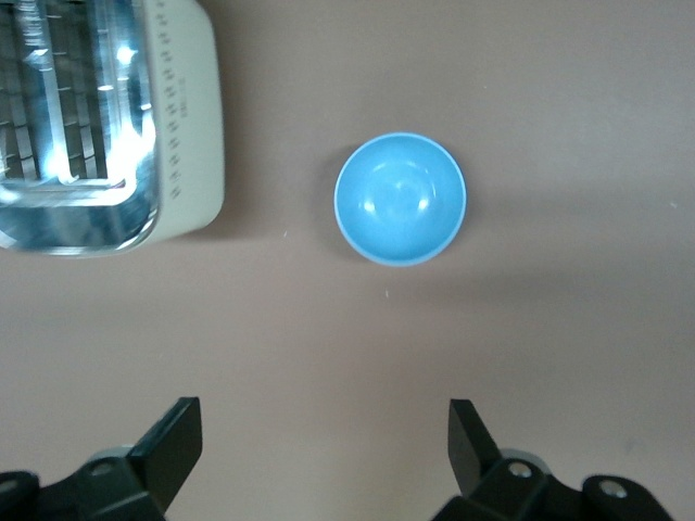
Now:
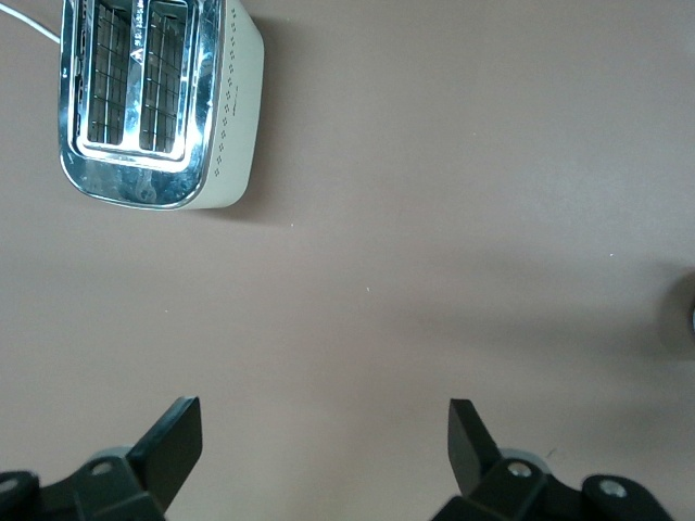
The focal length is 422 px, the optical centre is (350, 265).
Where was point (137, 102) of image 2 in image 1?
[53, 121]
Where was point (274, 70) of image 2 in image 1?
[230, 51]
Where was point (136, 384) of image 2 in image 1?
hidden
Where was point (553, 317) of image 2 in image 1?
[611, 291]
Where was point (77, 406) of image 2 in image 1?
hidden
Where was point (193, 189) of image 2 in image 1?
[147, 220]
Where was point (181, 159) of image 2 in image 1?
[124, 184]
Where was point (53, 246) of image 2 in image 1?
[19, 304]
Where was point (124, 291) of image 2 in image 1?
[109, 341]
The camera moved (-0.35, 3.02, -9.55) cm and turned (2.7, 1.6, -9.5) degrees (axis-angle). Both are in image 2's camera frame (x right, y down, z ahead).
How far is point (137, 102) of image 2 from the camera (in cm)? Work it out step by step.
Same point in image 1: (53, 121)
Lens distortion: small
Without the rotation = (53, 121) rotated by (-2.7, -1.6, 9.5) degrees = (67, 92)
Parallax in x = 67 - 137 = -70 px
Pixels from centre = 67 - 350 = -283 px
Depth = (focal length · move right - pixels from centre · move ahead) / parallax = (422 · (-0.35) - (-283) · (-9.55)) / (-70) = (-147.7 - 2702.65) / (-70) = -2850.35 / (-70) = 40.7 cm
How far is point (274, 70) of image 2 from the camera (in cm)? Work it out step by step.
Same point in image 1: (230, 51)
Lens distortion: small
Without the rotation = (230, 51) rotated by (-2.7, -1.6, 9.5) degrees = (255, 57)
Parallax in x = 255 - 274 = -19 px
Pixels from centre = 255 - 350 = -95 px
Depth = (focal length · move right - pixels from centre · move ahead) / parallax = (422 · (-0.35) - (-95) · (-9.55)) / (-19) = (-147.7 - 907.25) / (-19) = -1054.95 / (-19) = 55.5 cm
